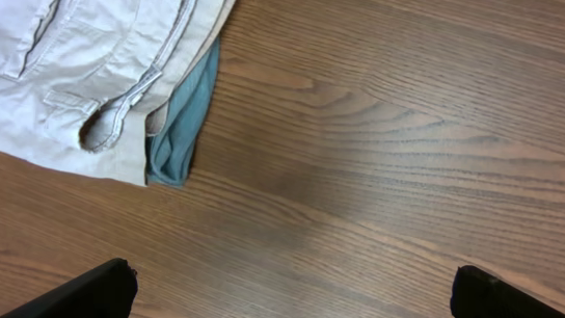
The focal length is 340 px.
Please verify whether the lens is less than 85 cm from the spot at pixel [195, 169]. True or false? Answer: true
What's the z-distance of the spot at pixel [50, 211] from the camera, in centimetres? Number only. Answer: 38.9
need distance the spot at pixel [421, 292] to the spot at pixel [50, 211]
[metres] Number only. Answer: 0.414
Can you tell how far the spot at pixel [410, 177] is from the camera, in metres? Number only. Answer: 0.330
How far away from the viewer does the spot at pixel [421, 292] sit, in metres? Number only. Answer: 0.335
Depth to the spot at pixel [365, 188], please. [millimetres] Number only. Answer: 337
